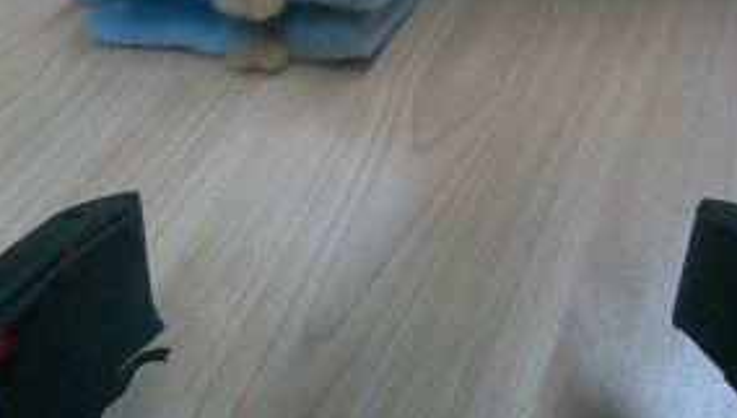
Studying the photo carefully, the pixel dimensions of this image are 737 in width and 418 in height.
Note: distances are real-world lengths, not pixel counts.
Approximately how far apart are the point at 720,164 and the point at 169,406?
0.141 meters

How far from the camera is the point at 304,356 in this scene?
0.120m

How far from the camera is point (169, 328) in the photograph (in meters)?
0.126

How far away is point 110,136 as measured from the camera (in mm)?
163

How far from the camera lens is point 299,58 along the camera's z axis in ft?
0.575

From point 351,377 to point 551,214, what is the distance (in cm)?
6.1

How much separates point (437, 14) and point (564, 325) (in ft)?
0.363

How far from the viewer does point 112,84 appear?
0.580 ft

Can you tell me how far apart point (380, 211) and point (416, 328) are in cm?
3.2

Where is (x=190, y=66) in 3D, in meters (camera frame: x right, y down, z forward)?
(-0.057, -0.046, 0.179)

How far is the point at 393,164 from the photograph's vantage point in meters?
0.148

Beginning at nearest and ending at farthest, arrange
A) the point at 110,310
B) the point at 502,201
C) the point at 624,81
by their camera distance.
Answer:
the point at 110,310
the point at 502,201
the point at 624,81

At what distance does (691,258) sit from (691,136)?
0.233 ft

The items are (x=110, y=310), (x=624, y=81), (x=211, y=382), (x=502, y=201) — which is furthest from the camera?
(x=624, y=81)

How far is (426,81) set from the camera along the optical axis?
6.52 inches

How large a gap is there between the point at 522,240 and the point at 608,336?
28 millimetres

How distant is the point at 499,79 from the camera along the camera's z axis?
16.4 centimetres

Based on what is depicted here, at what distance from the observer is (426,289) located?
0.127 meters

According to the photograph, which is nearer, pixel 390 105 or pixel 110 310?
pixel 110 310

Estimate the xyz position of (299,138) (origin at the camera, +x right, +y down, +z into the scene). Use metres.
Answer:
(-0.019, -0.020, 0.156)

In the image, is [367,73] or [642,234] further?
[367,73]

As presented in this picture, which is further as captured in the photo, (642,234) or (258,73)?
(258,73)

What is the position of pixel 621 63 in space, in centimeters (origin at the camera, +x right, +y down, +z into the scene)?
(7.3, -4.2, 16.4)
